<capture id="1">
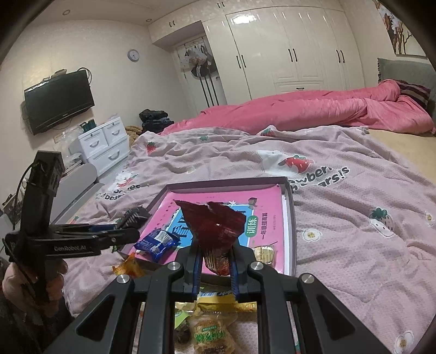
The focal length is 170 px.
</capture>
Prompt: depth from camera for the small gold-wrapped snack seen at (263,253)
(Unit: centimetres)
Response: 20.2 centimeters

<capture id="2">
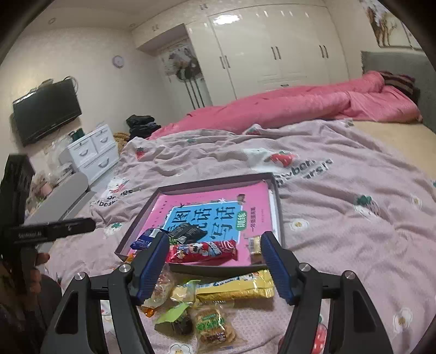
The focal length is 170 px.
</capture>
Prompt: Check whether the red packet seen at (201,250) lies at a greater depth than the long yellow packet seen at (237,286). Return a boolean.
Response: true

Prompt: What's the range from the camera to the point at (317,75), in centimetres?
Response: 173.8 centimeters

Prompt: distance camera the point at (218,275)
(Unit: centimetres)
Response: 21.9 centimeters

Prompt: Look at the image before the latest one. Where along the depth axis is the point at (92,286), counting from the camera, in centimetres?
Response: 22.2 centimeters

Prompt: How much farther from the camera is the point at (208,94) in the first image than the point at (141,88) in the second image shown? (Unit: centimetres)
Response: 71.3 centimeters

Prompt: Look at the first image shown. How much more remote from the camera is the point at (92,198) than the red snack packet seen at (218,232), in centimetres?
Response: 47.1 centimeters

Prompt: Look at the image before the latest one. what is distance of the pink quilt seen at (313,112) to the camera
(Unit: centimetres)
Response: 59.5 centimeters

